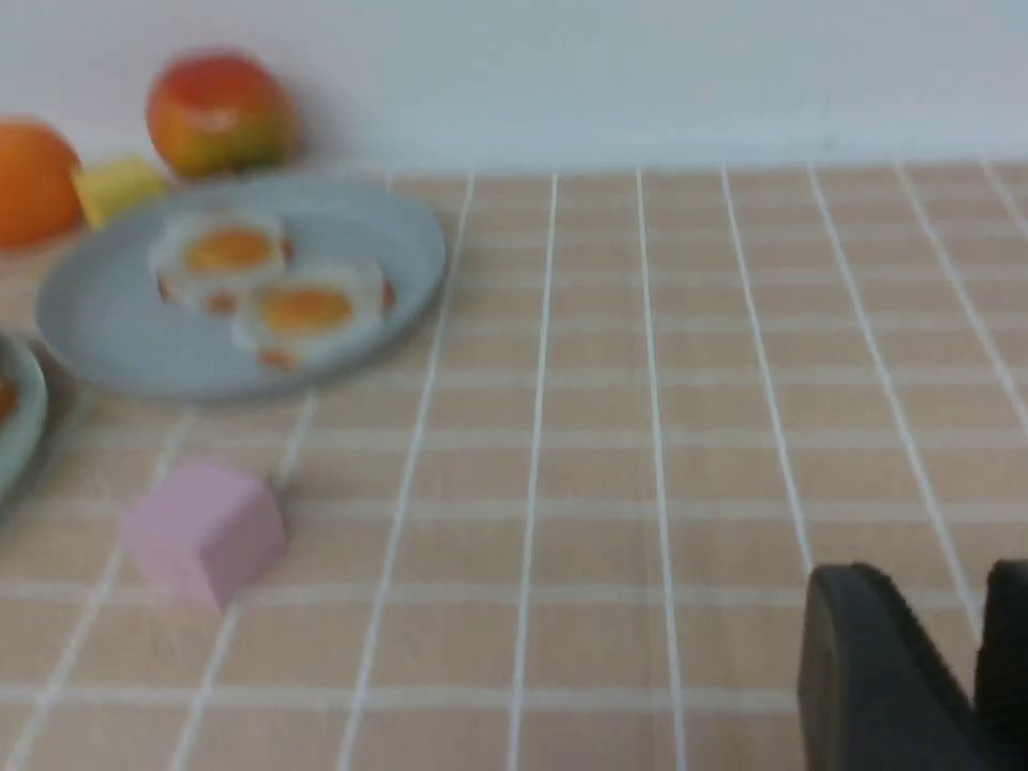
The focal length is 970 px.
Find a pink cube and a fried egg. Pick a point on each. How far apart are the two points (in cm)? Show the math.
Pink cube: pixel (206, 526), depth ≈ 30.8 cm
Fried egg: pixel (220, 253), depth ≈ 48.8 cm
Gap across the image ≈ 12.7 cm
Depth gap = 48.8 - 30.8 = 18.0 cm
Straight-line distance = √(gap across the image² + depth gap²) = √(12.7² + 18.0²) = 22.0 cm
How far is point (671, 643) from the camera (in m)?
0.308
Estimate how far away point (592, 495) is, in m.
0.361
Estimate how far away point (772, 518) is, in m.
0.348
